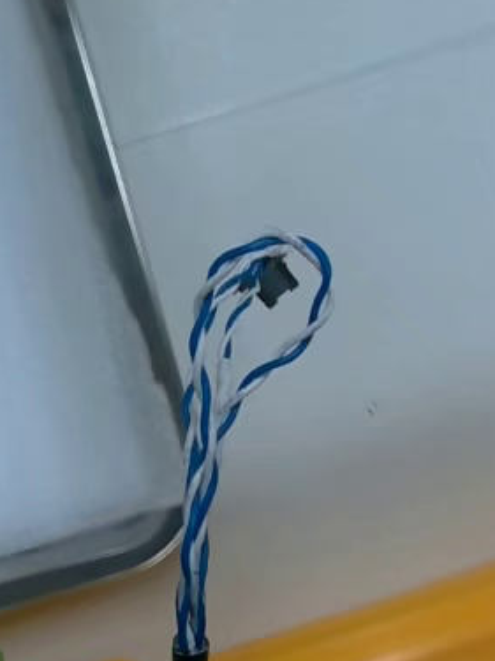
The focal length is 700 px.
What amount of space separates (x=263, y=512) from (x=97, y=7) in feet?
0.748

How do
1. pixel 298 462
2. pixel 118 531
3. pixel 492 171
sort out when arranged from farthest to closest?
pixel 492 171 → pixel 298 462 → pixel 118 531

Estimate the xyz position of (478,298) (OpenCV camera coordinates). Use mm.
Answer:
(99, -13, 311)

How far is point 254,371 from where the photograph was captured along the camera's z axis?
297mm

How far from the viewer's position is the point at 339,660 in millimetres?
225

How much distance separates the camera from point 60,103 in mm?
297

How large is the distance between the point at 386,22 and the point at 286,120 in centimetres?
6.3

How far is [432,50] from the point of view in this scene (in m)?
0.319

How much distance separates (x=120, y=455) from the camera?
0.284 meters

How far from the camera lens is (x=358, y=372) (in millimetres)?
303

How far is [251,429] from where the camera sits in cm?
29.6

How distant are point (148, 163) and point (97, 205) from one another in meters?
0.029

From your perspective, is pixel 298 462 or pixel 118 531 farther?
pixel 298 462

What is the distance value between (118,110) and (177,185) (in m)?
0.041

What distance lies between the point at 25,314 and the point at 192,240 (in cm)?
7.7

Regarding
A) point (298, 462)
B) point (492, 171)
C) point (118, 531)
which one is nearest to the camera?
point (118, 531)

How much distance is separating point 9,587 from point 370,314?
185mm

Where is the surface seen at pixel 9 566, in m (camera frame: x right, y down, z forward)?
(-0.095, 0.094, 0.265)

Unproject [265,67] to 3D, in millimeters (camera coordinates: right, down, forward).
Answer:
(7, -113, 310)

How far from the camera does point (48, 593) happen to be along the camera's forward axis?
25.0 centimetres

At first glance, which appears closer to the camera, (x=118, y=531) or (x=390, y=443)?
(x=118, y=531)

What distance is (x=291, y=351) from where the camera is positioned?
0.985 feet
